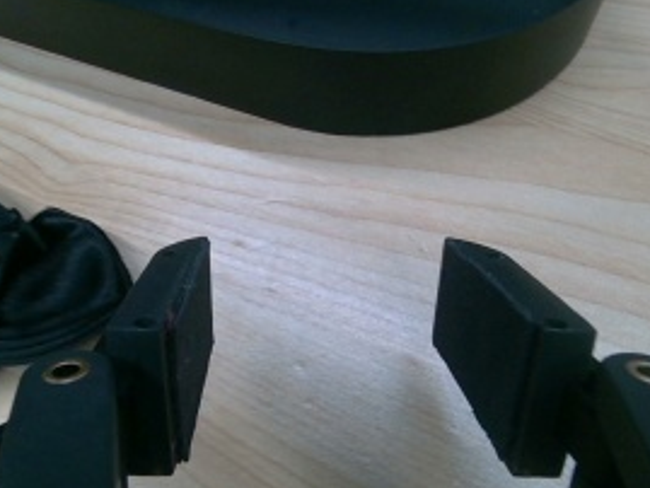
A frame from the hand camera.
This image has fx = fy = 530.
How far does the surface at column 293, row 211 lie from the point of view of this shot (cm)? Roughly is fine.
15 cm, roughly.

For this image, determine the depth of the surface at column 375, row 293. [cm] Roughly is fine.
13 cm.

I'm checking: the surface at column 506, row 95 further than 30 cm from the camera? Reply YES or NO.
NO

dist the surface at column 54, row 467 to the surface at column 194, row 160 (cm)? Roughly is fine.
~12 cm

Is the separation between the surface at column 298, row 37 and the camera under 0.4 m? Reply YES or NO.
YES

